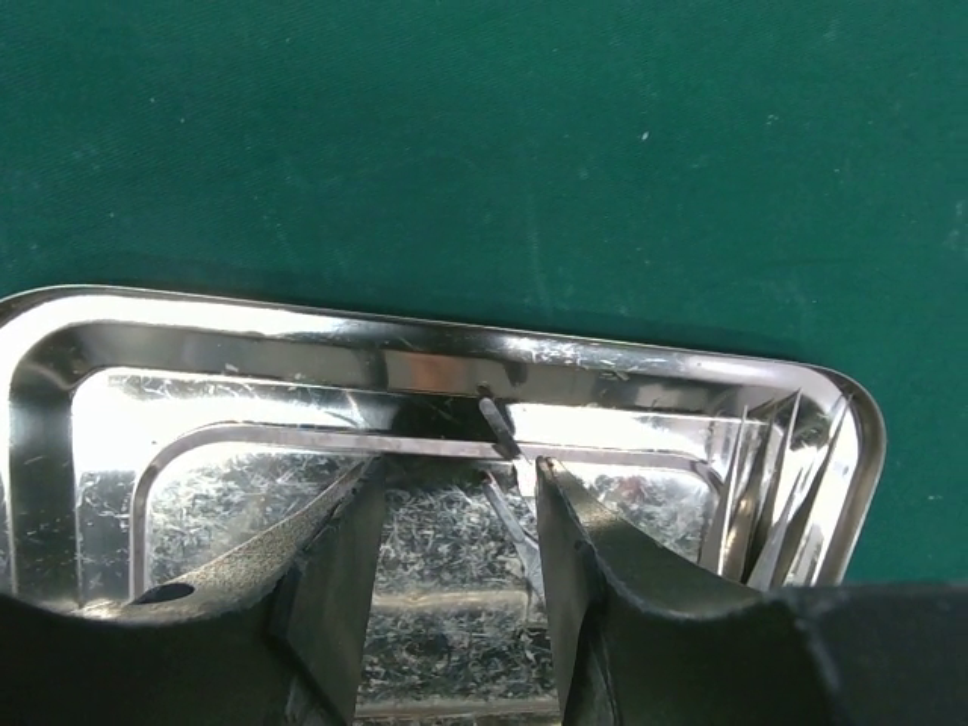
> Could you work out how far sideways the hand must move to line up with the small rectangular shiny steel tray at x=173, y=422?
That's 0.073 m to the left.
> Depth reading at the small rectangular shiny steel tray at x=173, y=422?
It's about 0.148 m away.
